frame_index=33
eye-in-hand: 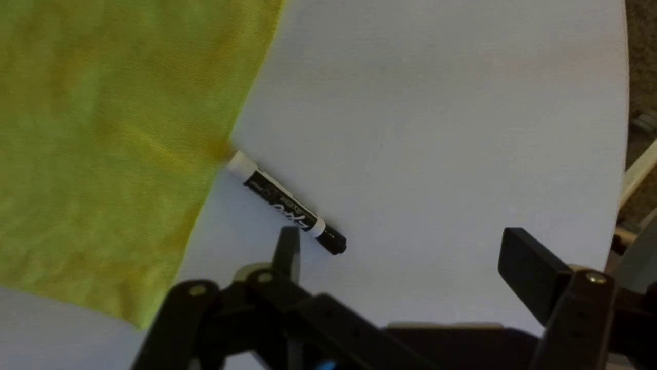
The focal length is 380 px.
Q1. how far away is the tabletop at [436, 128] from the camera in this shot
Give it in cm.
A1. 28

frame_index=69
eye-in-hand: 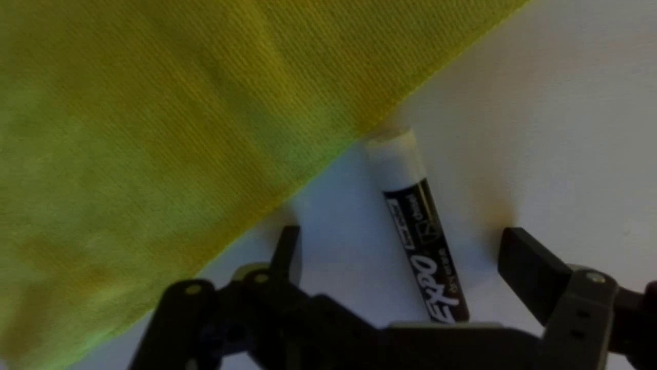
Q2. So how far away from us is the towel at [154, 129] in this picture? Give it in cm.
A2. 14

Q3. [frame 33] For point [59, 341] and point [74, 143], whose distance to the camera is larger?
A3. point [59, 341]

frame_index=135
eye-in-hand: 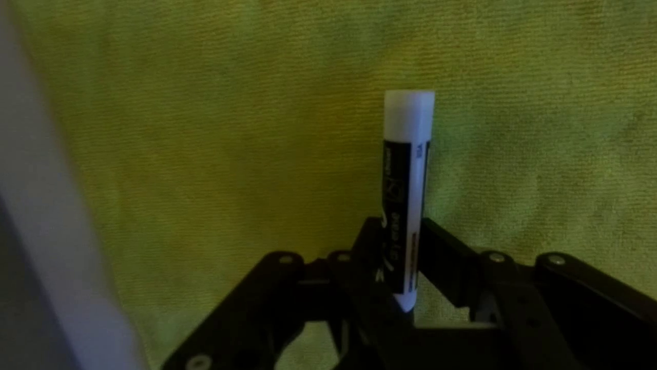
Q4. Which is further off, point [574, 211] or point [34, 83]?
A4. point [34, 83]

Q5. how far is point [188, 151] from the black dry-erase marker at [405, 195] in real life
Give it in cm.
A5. 10

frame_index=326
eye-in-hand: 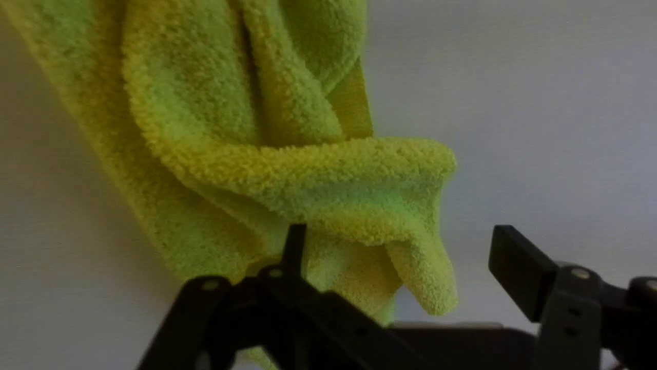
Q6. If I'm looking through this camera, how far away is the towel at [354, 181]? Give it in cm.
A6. 15

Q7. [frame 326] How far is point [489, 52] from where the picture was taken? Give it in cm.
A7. 18

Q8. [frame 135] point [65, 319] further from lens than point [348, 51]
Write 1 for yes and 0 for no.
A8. 1

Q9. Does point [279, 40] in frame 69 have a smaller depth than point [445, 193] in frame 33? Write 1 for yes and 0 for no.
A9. 1

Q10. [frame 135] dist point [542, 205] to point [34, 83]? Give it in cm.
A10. 24

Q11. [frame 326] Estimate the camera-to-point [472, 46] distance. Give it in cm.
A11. 18

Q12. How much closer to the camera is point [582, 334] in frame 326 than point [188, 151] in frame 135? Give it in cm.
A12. 9

